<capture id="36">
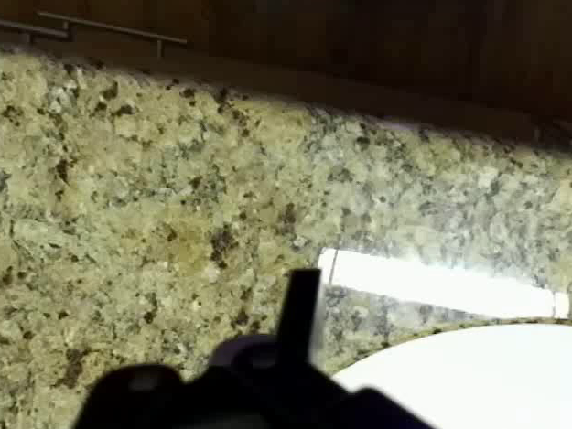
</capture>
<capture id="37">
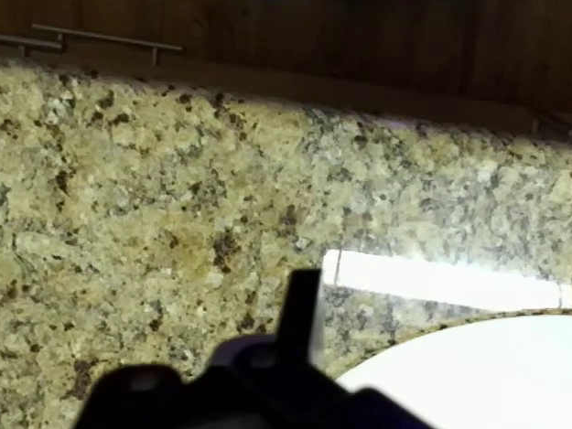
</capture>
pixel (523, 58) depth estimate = 1228mm
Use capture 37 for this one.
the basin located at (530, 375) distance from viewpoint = 390mm
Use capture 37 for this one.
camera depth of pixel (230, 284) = 416mm
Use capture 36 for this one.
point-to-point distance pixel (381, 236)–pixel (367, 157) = 47mm
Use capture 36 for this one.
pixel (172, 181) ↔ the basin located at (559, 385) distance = 262mm
